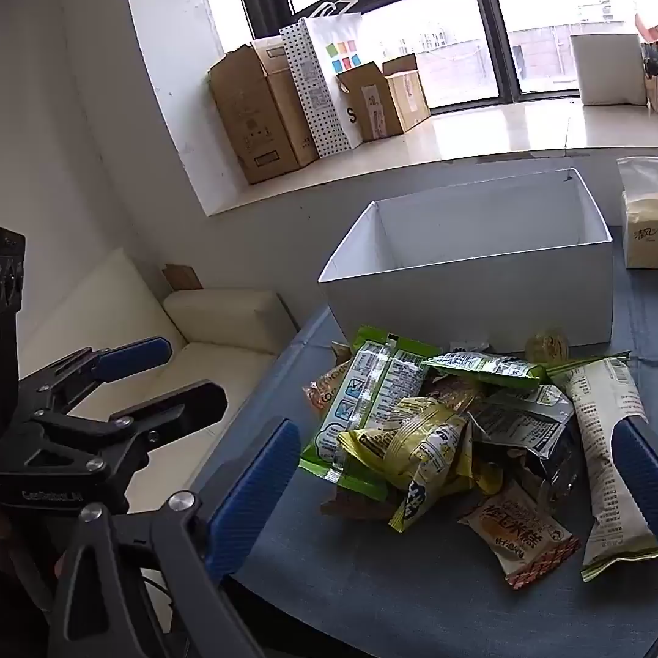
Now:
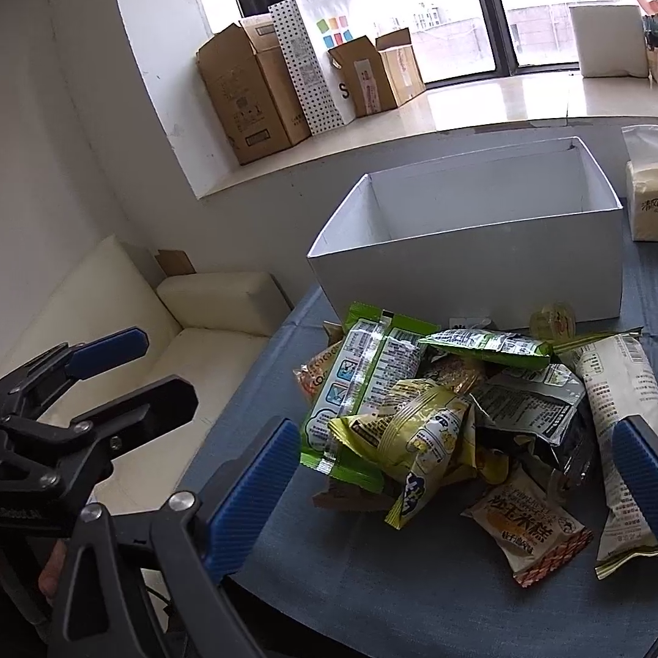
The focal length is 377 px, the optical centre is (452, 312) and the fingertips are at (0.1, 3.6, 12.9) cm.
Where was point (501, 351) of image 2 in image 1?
[497, 373]
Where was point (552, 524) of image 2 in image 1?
[542, 532]
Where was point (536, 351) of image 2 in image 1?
[528, 374]
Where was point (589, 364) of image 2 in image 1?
[579, 385]
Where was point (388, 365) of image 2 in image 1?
[392, 384]
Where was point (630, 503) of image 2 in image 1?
[612, 511]
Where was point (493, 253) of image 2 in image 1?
[493, 282]
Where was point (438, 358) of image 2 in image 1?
[439, 379]
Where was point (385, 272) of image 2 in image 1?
[391, 298]
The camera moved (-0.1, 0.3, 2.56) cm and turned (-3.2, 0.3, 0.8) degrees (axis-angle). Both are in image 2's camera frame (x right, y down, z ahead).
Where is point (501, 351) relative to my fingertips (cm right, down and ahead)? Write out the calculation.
Match in image 1: (497, 373)
Lens distortion: small
Without the rotation = (497, 373) rotated by (3.2, -0.3, -0.8) degrees = (495, 351)
Shift in x = 495 − 501 = -6 px, too small to triangulate
Depth by eye ≈ 25.4 cm
Right of the camera = (x − centre x) × depth / focal length = (501 − 452) × 25.4 / 377 = 3.3 cm
Down from the camera = (y − centre y) × depth / focal length = (351 − 312) × 25.4 / 377 = 2.6 cm
Offset = (right, down, depth) − fingertips = (3.3, 2.6, 25.4) − (0.1, 3.6, 12.9) = (3.2, -1.0, 12.5) cm
Between the fingers? no
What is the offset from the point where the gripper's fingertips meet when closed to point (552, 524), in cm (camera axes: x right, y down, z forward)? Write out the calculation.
Match in image 1: (542, 532)
Lens distortion: too large to triangulate
Depth by eye ≈ 20.9 cm
Right of the camera ≈ 6.5 cm
Down from the camera ≈ 13.7 cm
Offset = (right, down, depth) − fingertips = (6.5, 13.7, 20.9) − (0.1, 3.6, 12.9) = (6.4, 10.1, 8.0) cm
Between the fingers? no
